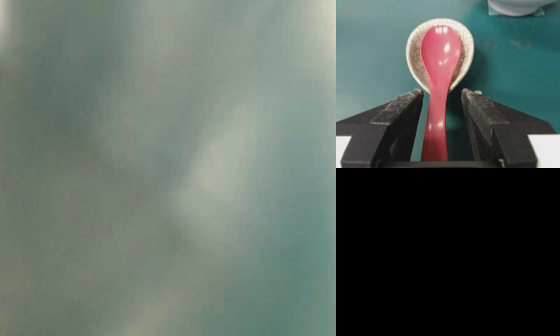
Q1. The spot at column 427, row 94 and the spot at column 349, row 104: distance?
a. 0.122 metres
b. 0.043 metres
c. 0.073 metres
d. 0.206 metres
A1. c.

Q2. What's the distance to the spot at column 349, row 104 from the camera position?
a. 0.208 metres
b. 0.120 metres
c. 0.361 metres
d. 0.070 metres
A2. a.

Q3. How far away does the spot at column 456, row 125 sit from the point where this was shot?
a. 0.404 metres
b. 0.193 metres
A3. b.

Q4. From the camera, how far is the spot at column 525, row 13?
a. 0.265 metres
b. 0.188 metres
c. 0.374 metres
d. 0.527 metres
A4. a.

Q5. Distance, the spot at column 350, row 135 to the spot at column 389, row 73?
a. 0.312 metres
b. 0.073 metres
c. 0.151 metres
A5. c.

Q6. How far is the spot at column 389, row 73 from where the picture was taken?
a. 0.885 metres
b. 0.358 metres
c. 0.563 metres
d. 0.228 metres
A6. d.

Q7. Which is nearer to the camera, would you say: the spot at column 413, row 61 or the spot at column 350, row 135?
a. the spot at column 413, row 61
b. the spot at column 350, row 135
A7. b.

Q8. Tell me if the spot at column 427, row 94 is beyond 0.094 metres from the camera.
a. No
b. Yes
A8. b.

